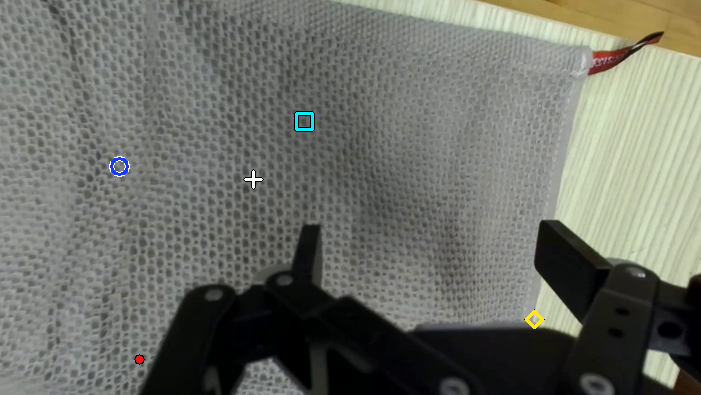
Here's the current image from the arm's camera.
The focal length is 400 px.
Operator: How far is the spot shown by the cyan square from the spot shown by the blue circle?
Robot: ~3.9 inches
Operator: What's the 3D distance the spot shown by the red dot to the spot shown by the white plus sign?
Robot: ~4.1 inches
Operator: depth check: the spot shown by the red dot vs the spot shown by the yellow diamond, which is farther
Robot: the spot shown by the yellow diamond
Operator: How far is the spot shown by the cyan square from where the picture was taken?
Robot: ~8.3 inches
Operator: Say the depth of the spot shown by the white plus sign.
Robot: ~8.0 inches
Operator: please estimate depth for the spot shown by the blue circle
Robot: ~8.2 inches
